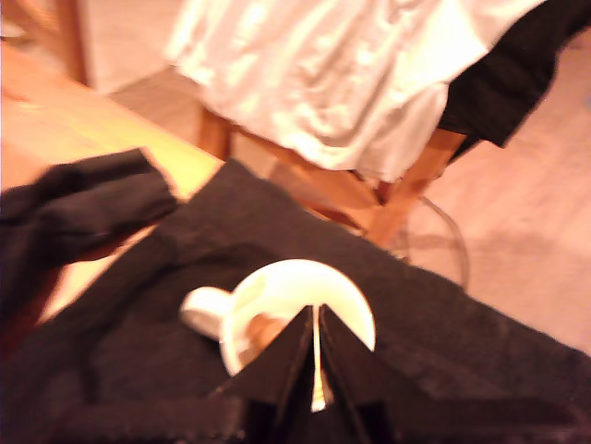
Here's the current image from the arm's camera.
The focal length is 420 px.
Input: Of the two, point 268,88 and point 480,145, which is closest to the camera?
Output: Point 268,88
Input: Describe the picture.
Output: A gripper reaches over a white mug with something brown inside, resting on dark cloth, with a wooden chair draped in white and black fabric behind it.
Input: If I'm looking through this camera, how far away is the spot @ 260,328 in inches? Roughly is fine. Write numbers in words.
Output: Eleven inches
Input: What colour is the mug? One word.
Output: White
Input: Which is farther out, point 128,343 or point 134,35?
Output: Point 134,35
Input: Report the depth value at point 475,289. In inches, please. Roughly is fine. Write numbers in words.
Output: Forty-eight inches
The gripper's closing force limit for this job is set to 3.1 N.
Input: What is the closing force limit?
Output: The closing force limit is 3.1 N.
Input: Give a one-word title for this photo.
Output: Mug
